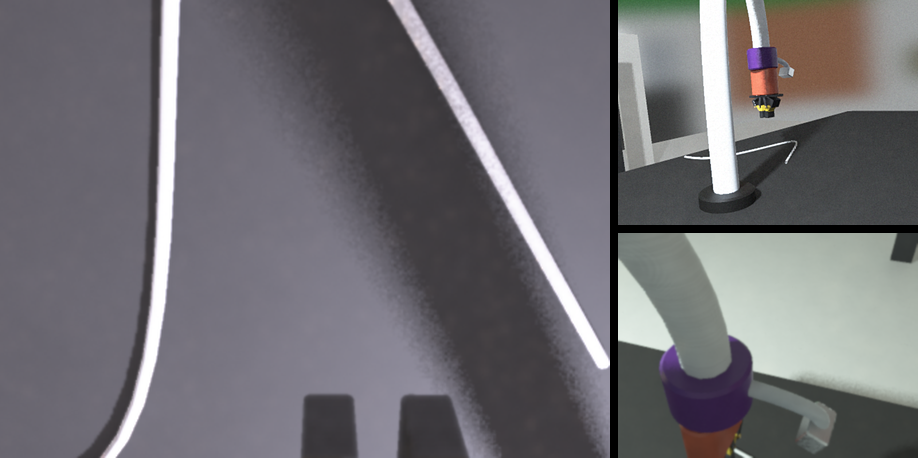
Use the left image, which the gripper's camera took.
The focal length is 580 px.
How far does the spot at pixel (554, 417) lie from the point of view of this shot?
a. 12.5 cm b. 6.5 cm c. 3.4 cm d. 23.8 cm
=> d
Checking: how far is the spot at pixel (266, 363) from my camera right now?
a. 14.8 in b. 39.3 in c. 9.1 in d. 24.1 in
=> c
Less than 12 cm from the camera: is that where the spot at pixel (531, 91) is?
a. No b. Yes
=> a
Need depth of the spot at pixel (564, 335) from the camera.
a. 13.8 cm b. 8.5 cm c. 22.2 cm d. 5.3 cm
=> c
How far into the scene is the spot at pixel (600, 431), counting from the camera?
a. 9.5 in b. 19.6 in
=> a
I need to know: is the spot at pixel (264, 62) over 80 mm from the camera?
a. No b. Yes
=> b
